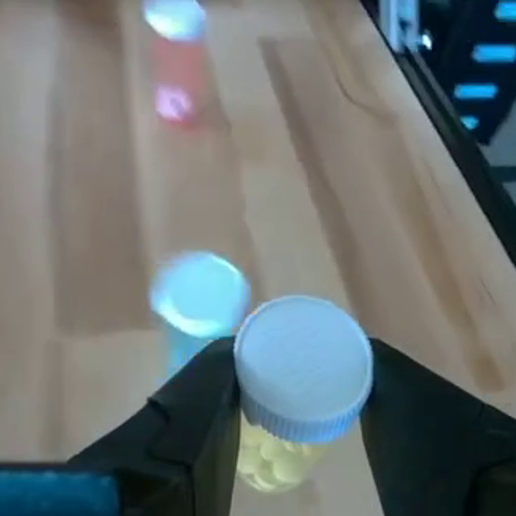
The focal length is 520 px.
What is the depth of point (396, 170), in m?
0.293
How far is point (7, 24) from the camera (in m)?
0.327
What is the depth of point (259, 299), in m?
0.232
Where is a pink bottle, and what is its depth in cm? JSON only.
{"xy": [173, 13], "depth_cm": 24.9}
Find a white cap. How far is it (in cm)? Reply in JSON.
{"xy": [305, 358], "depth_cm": 9.5}
